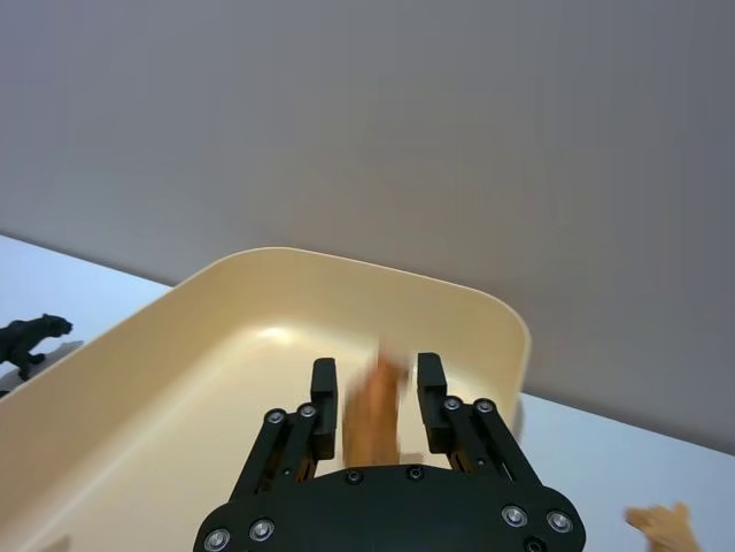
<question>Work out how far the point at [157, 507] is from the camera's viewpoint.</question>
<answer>0.273 meters.</answer>
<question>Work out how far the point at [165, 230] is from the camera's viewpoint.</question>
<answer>0.443 meters.</answer>
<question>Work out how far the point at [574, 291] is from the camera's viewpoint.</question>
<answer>0.289 meters.</answer>
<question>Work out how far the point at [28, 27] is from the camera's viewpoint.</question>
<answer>0.381 meters.</answer>
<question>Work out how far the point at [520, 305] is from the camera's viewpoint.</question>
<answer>0.312 meters.</answer>
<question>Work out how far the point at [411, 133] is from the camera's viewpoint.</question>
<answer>0.283 meters.</answer>
